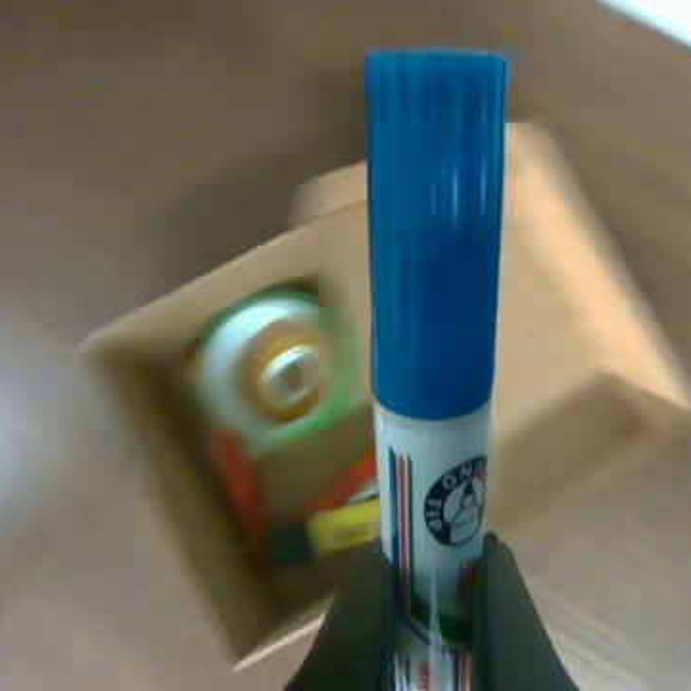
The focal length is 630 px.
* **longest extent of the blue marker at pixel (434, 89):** 7 cm
